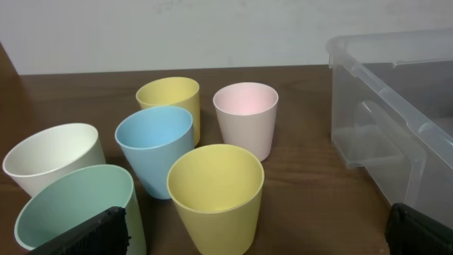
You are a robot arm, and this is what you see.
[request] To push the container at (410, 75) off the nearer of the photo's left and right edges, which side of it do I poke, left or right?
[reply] left
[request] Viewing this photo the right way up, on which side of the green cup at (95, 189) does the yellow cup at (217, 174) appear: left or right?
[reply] right
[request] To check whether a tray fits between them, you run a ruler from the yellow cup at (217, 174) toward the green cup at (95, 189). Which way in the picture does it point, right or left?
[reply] left
